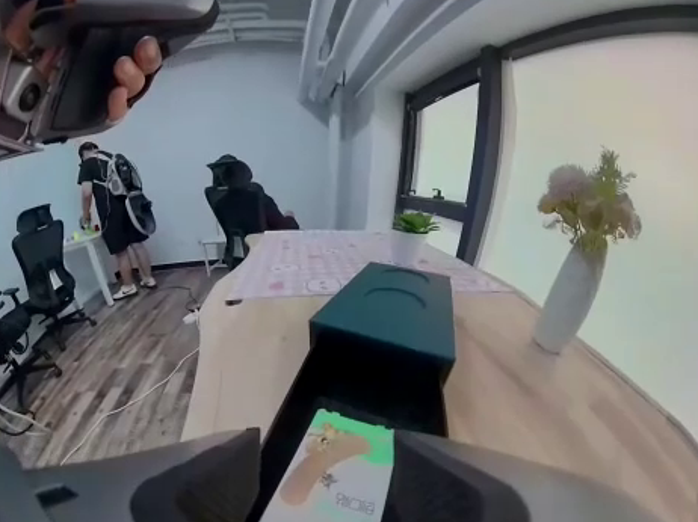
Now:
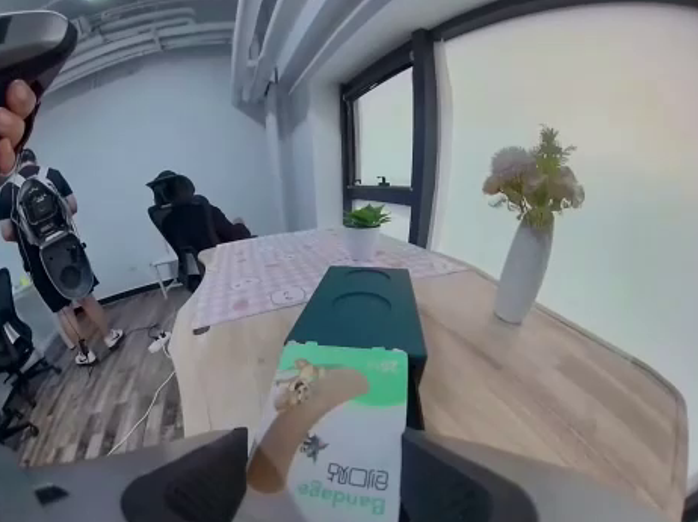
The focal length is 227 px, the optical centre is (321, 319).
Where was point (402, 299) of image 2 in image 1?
[438, 304]
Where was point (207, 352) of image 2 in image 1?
[235, 322]
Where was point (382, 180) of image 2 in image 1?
[438, 193]
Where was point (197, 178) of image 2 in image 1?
[254, 167]
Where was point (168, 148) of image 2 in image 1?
[231, 135]
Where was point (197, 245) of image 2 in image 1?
[245, 229]
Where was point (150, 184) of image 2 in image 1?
[210, 166]
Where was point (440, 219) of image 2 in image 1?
[491, 239]
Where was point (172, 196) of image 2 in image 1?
[230, 180]
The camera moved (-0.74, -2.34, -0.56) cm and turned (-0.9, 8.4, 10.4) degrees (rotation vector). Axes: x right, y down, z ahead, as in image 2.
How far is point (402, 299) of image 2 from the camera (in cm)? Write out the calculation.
Same point in image 1: (438, 304)
Lens distortion: too large to triangulate
Estimated depth ≈ 31.2 cm
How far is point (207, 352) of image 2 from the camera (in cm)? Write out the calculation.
Same point in image 1: (235, 322)
Lens distortion: too large to triangulate
Estimated depth ≈ 34.5 cm
